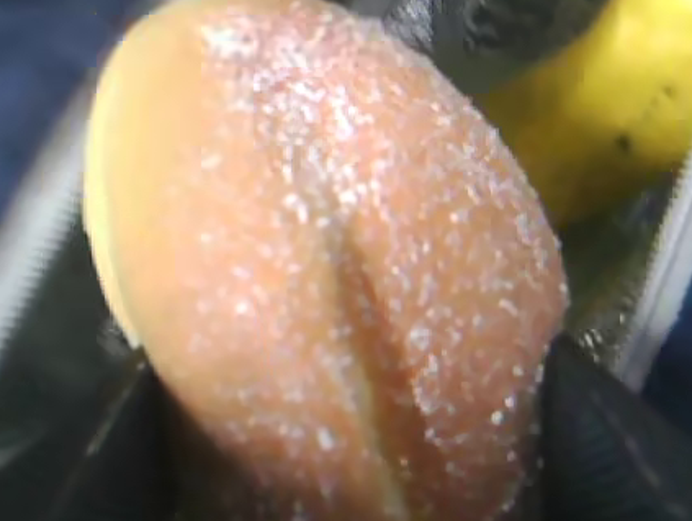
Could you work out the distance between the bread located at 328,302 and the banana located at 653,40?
9.3 centimeters.
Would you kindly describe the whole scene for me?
A golden-brown piece of bread with a lengthwise crease and white, sugar-like grains on top fills most of the view, with dark gripper fingers near the bottom on either side. Behind it is an open bag with a dark, shiny interior, pale zipper edges and dark blue fabric outside. A yellow banana with a few dark spots is visible at the upper right.
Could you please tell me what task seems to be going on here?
Handling food at an open bag
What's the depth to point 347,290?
9.9 centimeters.
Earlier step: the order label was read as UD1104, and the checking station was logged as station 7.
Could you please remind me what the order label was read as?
The order label was read as UD1104.
